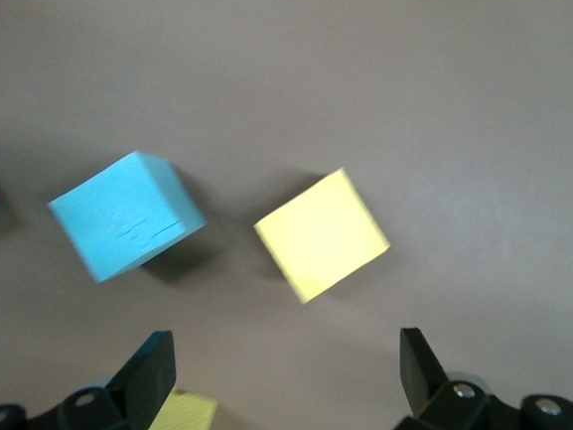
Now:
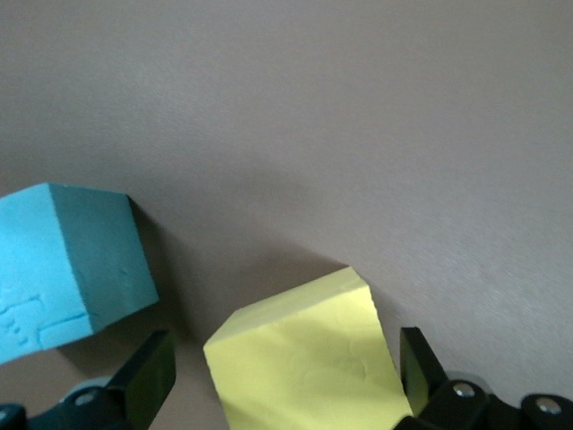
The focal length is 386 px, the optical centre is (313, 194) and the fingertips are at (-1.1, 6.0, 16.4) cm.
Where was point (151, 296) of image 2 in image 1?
[203, 220]
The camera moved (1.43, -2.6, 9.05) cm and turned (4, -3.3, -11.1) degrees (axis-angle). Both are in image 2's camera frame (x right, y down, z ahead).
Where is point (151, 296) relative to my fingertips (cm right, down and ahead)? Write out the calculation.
Same point in image 1: (203, 220)
Lens distortion: small
Corrected for the turn = (203, 220) rotated by (-4, 3.3, 11.1) degrees = (221, 227)
Parallax in x = 221 - 151 = 70 px
Pixels from centre = 221 - 313 = -92 px
Depth = (focal length * move right - pixels from centre * move ahead) / parallax = (386 * 1.43 - (-92) * 9.05) / 70 = (551.98 - (-832.6)) / 70 = 1384.58 / 70 = 19.8 cm
Right of the camera = (x - centre x) * depth / focal length = (151 - 313) * 19.8 / 386 = -8.3 cm
Down from the camera = (y - centre y) * depth / focal length = (296 - 194) * 19.8 / 386 = 5.2 cm
From the fingertips = (right, down, depth) - fingertips = (-8.3, 5.2, 19.8) - (-1.1, 6.0, 16.4) = (-7.2, -0.8, 3.4) cm
Would the fingertips close on that exact spot? no
